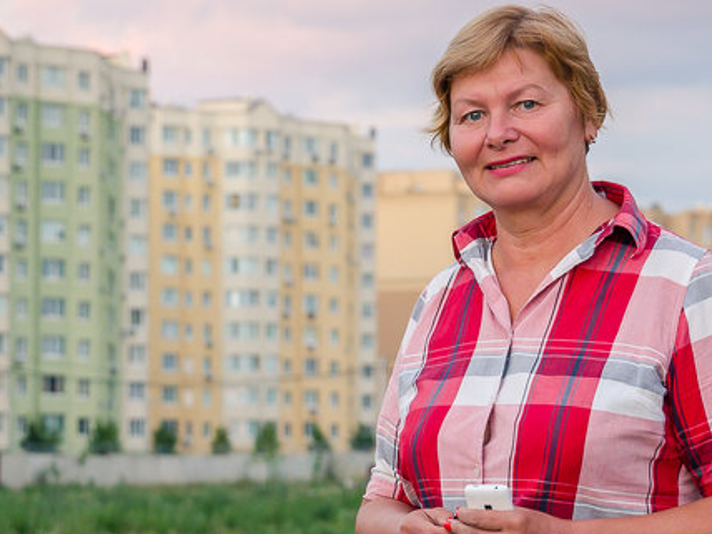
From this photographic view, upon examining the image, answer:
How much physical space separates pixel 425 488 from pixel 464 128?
0.61 metres

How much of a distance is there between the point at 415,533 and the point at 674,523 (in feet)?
1.28

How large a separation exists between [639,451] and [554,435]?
0.43 feet

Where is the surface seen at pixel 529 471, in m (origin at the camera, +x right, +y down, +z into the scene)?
(0.26, 0.31, 2.87)

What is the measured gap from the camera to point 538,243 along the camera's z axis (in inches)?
125

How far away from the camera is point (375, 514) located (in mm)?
3190

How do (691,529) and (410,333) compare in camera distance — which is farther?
(410,333)

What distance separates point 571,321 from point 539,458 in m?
0.24

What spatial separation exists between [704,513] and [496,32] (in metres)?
0.88

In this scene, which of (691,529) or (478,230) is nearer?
(691,529)

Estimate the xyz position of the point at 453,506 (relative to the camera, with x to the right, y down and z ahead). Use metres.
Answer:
(0.15, 0.37, 2.92)

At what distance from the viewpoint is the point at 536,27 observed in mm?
3146

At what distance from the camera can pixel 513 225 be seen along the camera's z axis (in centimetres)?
321

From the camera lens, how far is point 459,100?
3.21 metres

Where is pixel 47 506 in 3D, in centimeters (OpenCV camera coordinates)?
(-550, 427, 3352)

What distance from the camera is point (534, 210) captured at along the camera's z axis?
3.14 metres

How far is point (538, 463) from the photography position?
9.41ft

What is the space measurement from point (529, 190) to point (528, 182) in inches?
0.6

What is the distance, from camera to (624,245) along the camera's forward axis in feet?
10.1

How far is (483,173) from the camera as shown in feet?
10.4
